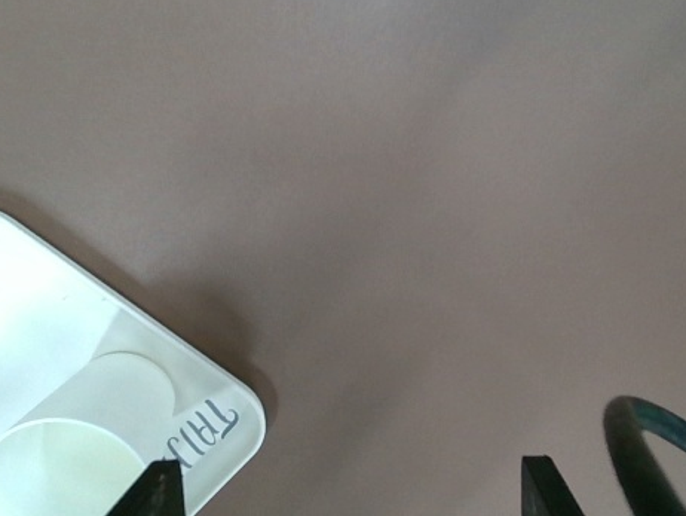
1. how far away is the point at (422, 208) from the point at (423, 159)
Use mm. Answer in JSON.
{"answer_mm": 27}
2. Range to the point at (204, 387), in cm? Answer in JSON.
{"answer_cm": 35.0}
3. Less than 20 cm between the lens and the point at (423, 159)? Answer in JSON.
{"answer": false}
